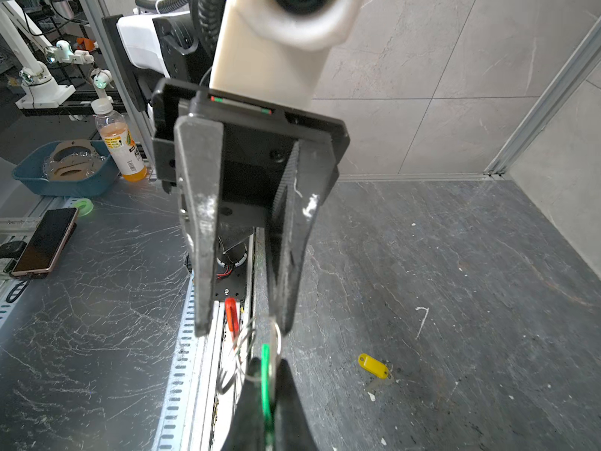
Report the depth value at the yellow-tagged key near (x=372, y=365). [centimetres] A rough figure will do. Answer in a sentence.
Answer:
The range from the camera to the yellow-tagged key near (x=372, y=365) is 44 cm.
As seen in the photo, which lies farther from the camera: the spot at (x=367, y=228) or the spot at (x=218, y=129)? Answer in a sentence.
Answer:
Looking at the spot at (x=367, y=228) and the spot at (x=218, y=129), the one further back is the spot at (x=367, y=228).
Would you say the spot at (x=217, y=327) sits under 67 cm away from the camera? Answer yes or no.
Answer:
yes
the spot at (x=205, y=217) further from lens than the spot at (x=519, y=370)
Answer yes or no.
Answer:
no
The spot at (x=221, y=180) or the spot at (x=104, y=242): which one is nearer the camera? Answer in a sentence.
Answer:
Of the spot at (x=221, y=180) and the spot at (x=104, y=242), the shallower in depth is the spot at (x=221, y=180).
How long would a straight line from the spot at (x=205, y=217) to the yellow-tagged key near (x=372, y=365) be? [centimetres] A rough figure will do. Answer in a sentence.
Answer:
The distance of the spot at (x=205, y=217) from the yellow-tagged key near (x=372, y=365) is about 44 cm.
